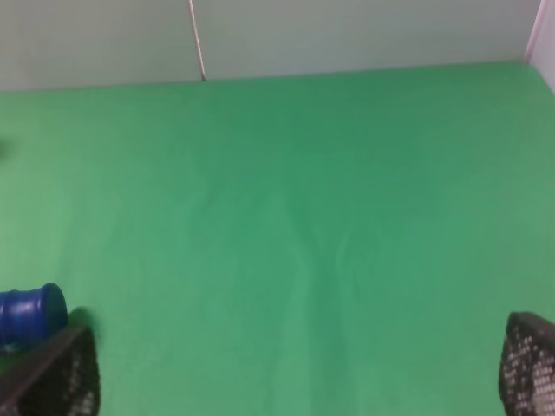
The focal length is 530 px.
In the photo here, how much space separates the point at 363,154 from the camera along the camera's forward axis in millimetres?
584

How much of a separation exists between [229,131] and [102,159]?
0.146 m

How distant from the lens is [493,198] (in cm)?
53.1

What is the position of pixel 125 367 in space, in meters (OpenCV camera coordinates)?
(-0.118, 0.122, 0.409)

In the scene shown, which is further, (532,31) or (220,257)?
(532,31)

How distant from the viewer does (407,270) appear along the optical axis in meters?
0.468

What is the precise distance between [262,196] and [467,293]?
0.217 m

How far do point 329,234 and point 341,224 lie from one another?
18 millimetres

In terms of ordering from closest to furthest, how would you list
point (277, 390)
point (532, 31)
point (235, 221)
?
1. point (277, 390)
2. point (235, 221)
3. point (532, 31)

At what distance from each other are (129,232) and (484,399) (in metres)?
0.338

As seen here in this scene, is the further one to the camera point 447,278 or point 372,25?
point 372,25

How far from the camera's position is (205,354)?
415mm

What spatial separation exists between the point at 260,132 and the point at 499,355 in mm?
349

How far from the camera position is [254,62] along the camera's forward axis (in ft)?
2.263

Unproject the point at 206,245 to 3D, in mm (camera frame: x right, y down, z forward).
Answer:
(-68, 34, 496)

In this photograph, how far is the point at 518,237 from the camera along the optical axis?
0.493 metres

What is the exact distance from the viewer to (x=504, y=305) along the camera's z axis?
44.0 centimetres

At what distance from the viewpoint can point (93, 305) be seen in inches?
17.78

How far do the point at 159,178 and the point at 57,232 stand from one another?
0.373ft

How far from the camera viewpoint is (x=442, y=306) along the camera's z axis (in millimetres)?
440

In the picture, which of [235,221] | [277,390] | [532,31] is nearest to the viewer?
[277,390]

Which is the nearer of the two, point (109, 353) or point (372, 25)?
point (109, 353)

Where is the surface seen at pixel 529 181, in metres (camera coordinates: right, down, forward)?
(0.256, -0.028, 0.547)
